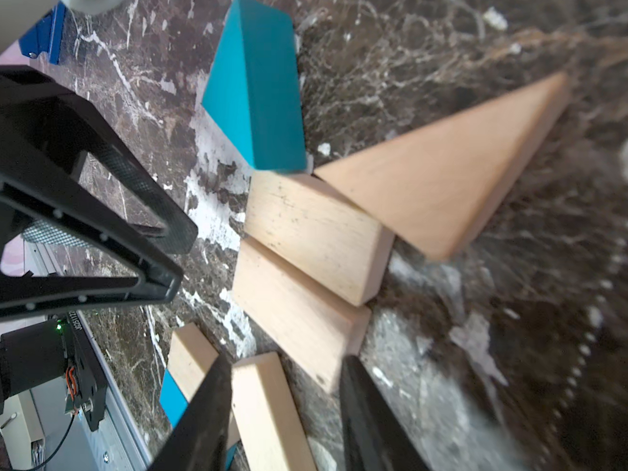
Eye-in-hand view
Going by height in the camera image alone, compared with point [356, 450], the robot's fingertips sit higher.
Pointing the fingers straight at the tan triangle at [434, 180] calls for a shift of 0.033 meters to the right and 0.058 meters up.
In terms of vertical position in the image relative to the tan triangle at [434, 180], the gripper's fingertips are further down.
